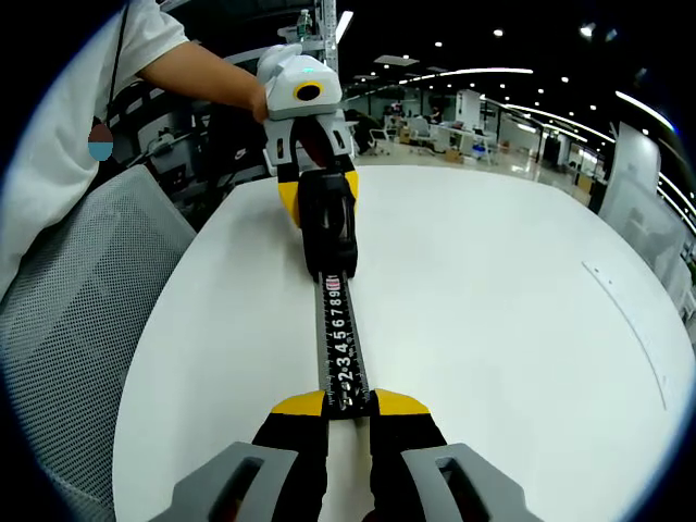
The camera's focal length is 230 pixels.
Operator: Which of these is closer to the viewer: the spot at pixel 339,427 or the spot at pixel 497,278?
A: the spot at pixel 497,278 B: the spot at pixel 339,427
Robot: B
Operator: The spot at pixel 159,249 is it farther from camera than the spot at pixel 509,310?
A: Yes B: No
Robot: A
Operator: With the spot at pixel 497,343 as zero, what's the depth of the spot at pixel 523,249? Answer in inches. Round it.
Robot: 4 in
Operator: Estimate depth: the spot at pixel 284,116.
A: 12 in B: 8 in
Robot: B
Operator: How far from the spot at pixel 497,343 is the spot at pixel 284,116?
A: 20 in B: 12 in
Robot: B
